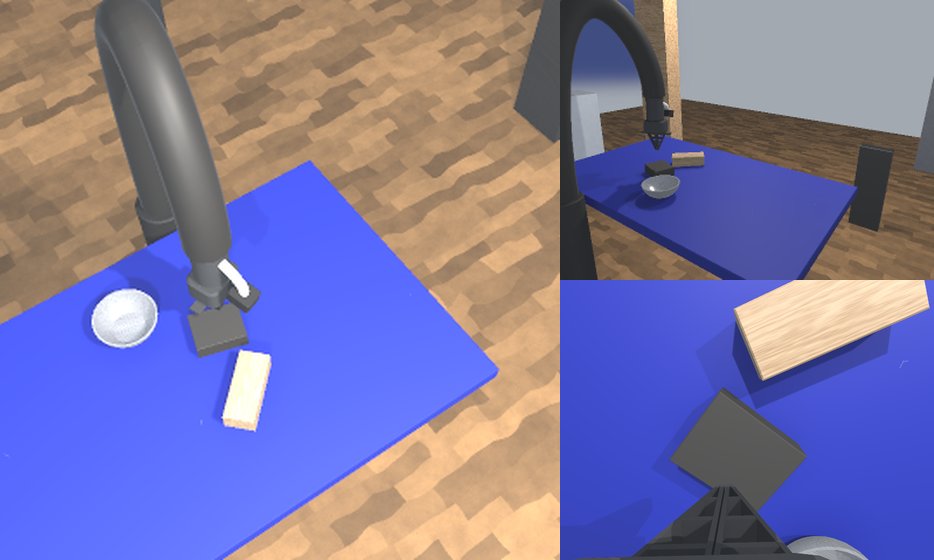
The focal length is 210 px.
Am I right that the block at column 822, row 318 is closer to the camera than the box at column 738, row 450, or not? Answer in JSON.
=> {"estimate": true}
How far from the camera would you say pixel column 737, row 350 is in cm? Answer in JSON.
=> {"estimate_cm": 16.6}
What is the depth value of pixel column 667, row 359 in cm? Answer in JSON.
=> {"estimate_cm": 16.7}
